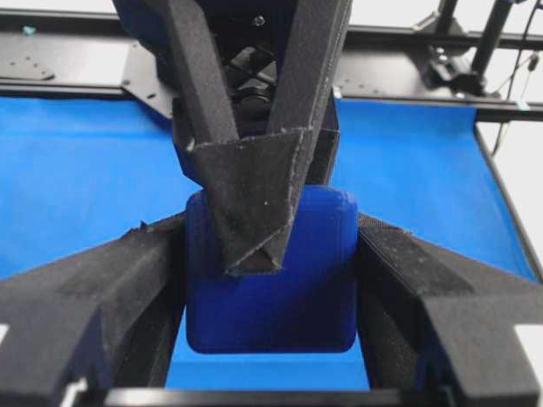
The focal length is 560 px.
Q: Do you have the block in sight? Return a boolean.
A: True
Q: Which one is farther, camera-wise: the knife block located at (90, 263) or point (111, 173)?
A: Not in view.
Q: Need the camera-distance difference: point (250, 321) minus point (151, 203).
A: -15.3 in.
